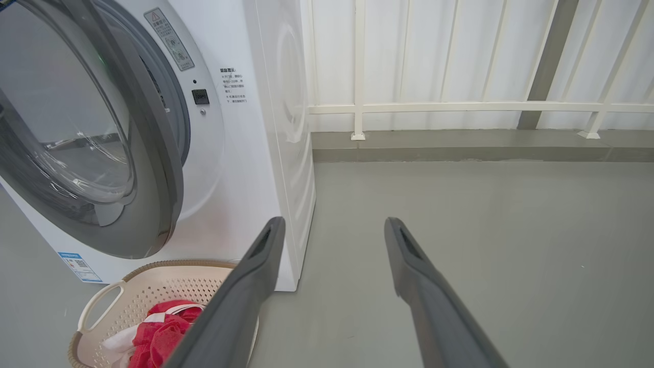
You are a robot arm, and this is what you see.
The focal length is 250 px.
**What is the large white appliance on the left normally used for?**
Washing clothes

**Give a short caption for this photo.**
Open washing machine beside a laundry basket

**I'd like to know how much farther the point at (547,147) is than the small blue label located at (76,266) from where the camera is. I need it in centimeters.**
Roughly 52.2 centimetres

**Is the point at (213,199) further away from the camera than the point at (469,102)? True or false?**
False

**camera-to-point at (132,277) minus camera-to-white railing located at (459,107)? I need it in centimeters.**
Roughly -71.3 centimetres

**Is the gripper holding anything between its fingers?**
No, it's empty

